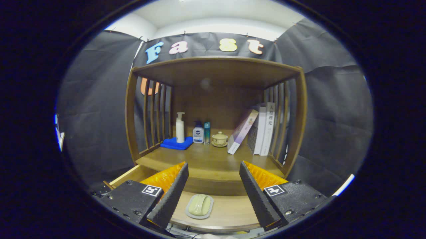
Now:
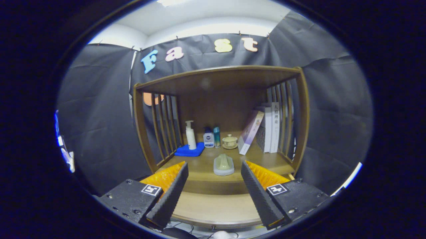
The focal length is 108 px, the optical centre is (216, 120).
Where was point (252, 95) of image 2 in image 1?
[249, 95]
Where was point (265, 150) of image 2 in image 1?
[255, 152]
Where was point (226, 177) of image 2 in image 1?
[212, 175]
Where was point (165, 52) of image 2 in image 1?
[171, 45]
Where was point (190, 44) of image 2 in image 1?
[196, 40]
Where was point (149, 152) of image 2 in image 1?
[134, 139]
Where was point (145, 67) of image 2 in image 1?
[148, 58]
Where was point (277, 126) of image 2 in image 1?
[270, 127]
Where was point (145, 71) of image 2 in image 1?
[148, 61]
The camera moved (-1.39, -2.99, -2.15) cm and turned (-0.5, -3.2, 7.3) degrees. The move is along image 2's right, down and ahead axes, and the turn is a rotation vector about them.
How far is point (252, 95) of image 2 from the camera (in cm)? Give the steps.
In image 1: (249, 95)
Lens distortion: too large to triangulate
Depth ≈ 58.2 cm
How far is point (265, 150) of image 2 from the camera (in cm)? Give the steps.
In image 1: (255, 152)
Lens distortion: too large to triangulate
Depth ≈ 44.9 cm
